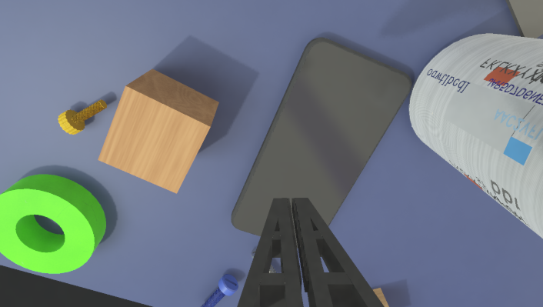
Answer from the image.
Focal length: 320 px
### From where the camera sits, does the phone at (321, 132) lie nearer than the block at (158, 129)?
No.

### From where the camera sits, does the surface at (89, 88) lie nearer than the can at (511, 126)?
No.

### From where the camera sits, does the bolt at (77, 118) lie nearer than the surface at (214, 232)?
Yes.

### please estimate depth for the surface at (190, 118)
The z-distance from the camera to the surface at (190, 118) is 15.3 cm.

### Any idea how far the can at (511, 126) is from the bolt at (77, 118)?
Straight-line distance, the can at (511, 126) to the bolt at (77, 118): 21.5 cm.

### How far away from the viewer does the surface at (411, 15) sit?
The distance between the lens and the surface at (411, 15) is 18.1 cm.

